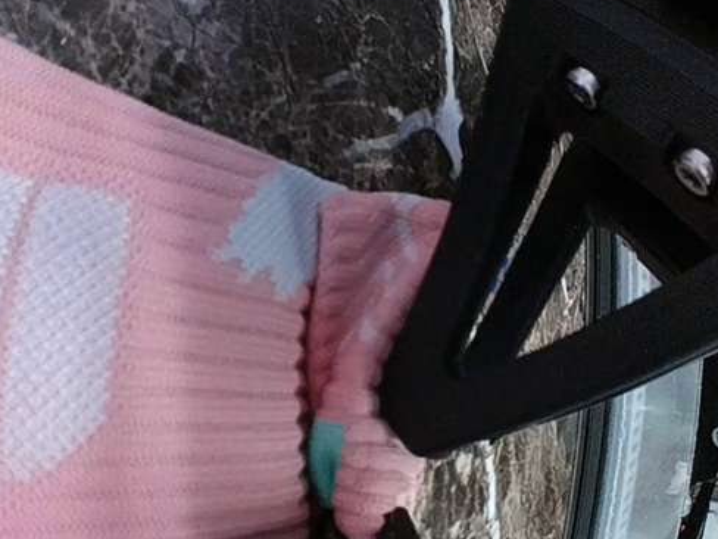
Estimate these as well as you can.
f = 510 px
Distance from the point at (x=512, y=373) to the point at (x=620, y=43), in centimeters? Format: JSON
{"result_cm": 4.9}

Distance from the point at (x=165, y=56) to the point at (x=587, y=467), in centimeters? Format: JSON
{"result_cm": 24.4}

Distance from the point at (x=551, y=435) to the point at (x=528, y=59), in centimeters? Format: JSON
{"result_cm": 15.9}

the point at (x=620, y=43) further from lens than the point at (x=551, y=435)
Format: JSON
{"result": false}

